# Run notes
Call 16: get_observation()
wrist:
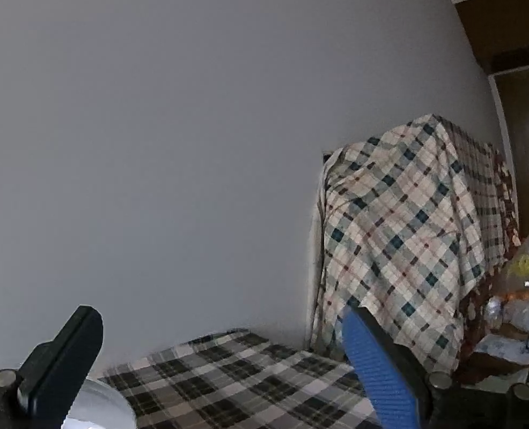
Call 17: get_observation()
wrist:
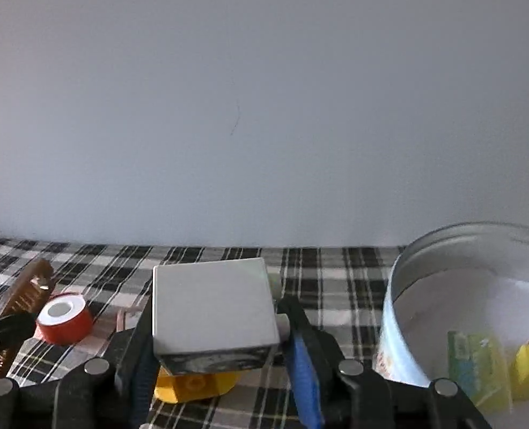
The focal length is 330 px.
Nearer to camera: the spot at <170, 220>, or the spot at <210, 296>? The spot at <210, 296> is closer.
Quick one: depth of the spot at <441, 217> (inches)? Depth: 13.9 inches.
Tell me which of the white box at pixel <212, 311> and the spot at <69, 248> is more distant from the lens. The spot at <69, 248> lies farther out.
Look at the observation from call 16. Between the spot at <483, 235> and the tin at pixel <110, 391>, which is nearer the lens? Looks like the tin at pixel <110, 391>.
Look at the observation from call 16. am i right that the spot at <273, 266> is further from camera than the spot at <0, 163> yes
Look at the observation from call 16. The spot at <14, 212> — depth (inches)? Roughly 12.2 inches from the viewpoint.
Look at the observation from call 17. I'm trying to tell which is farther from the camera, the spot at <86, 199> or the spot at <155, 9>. The spot at <86, 199> sits farther back.
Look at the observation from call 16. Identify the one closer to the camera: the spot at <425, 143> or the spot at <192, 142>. The spot at <192, 142> is in front.
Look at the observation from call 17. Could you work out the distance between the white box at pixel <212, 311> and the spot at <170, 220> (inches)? Roughly 12.2 inches in a straight line.
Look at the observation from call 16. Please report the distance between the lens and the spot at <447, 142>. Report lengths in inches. 23.9 inches from the camera.
